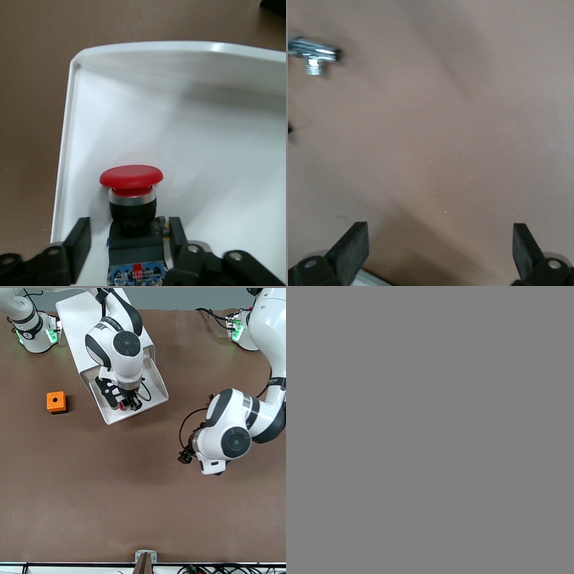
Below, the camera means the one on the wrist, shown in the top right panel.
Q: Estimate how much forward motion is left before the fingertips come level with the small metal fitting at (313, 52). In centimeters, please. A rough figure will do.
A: 12
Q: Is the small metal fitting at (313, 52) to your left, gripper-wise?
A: yep
